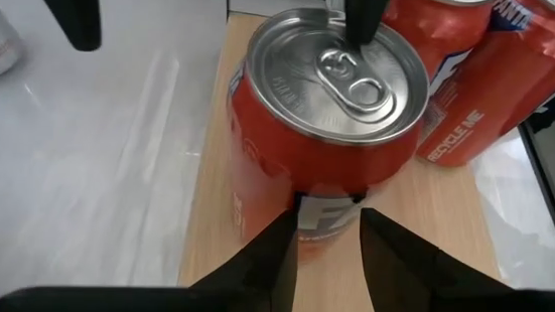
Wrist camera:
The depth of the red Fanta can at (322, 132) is 8.4 cm.
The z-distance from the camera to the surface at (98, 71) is 30.0 cm.
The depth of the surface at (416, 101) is 9.4 cm.
